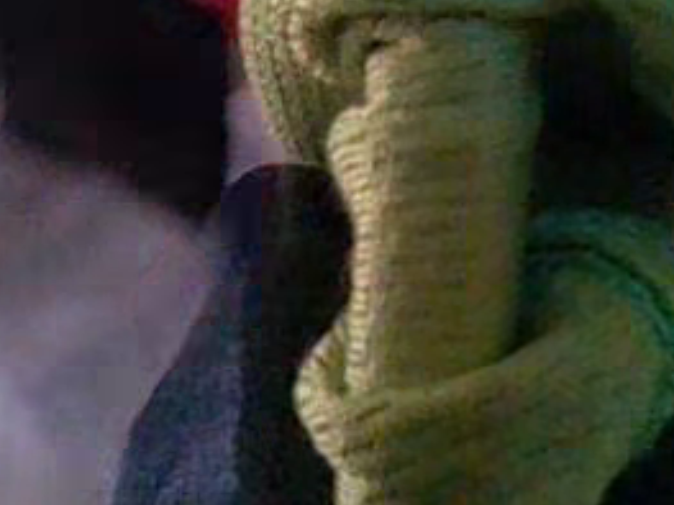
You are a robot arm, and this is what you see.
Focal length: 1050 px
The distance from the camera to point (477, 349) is 2.3 in.
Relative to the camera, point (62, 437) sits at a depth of 33.5 in.
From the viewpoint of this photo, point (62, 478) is 32.8 in away.
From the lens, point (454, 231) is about 2.2 in away.
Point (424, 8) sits 2.2 in from the camera.
